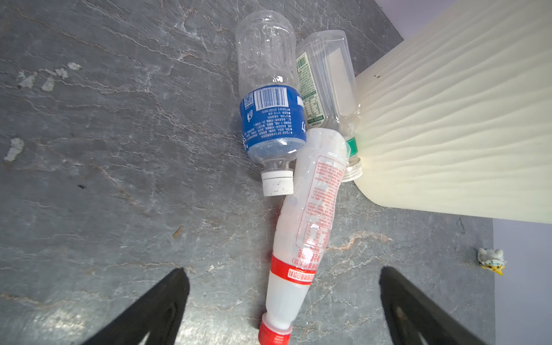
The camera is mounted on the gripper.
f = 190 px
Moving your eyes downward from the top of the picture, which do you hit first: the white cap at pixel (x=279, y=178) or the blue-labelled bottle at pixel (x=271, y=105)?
The blue-labelled bottle.
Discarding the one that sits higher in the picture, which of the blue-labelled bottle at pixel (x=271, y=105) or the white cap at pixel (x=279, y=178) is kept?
The white cap.
